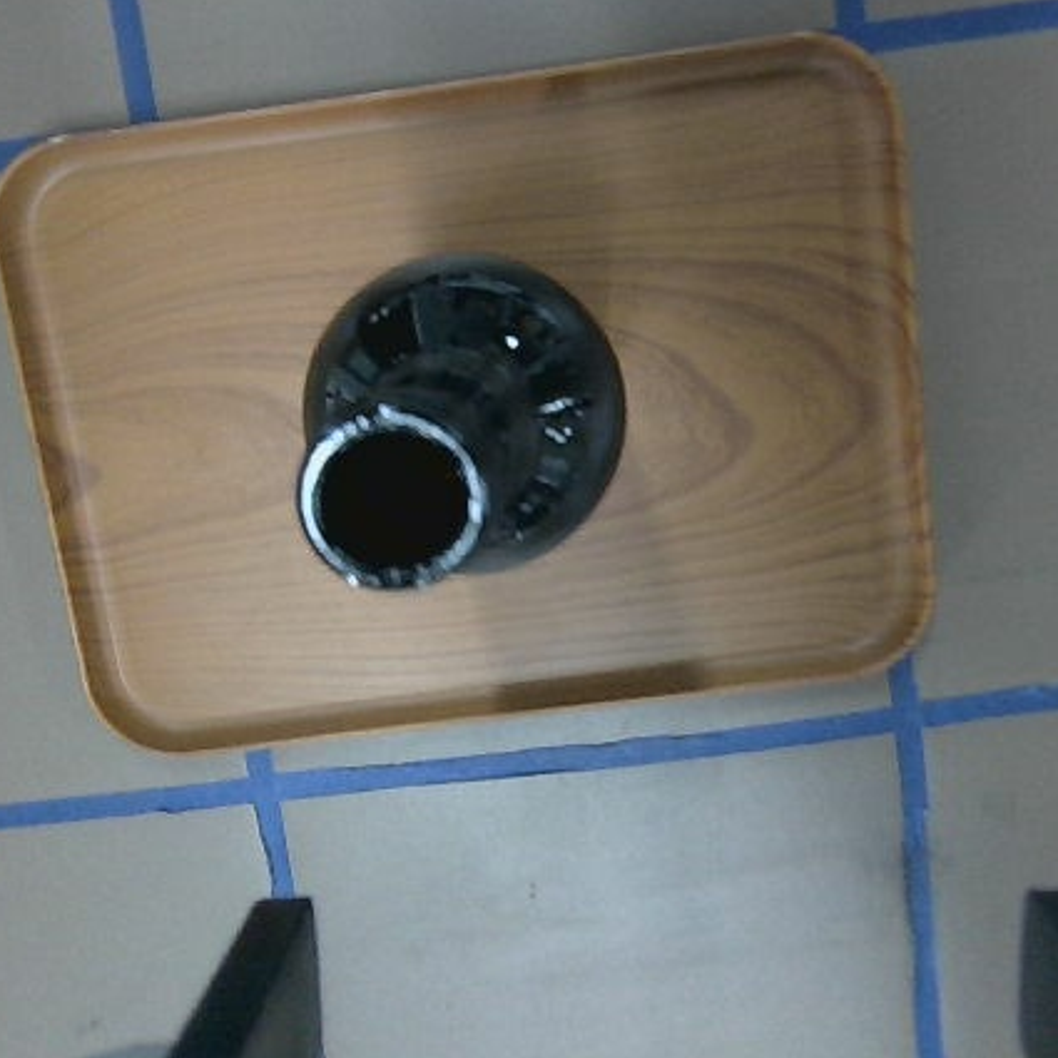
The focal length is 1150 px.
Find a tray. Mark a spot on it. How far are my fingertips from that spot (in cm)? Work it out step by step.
Where the fingertips would meet: at (660, 920), depth ≈ 16.0 cm
Tray: at (705, 192), depth ≈ 39.5 cm
Ahead = object depth - fingertip depth = 39.5 - 16.0 = 23.5 cm
Right of the fingertips ≈ 3.3 cm
Down from the fingertips ≈ -16.4 cm
Total distance = sqrt(ahead^2 + right^2 + down^2) = sqrt(23.5^2 + 3.3^2 + (-16.4)^2) = 28.8 cm
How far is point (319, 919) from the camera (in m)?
0.449
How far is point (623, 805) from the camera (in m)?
0.438
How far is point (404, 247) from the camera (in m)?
0.400
